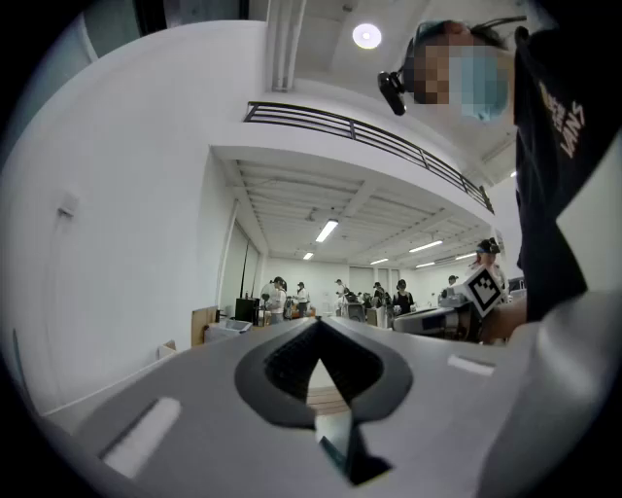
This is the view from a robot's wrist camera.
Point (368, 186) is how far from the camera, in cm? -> 188 cm
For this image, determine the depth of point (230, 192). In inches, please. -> 78 in
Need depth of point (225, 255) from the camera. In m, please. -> 2.03 m
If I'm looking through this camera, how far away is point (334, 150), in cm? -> 141 cm
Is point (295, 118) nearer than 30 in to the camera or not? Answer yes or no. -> no
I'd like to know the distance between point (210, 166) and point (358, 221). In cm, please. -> 289 cm
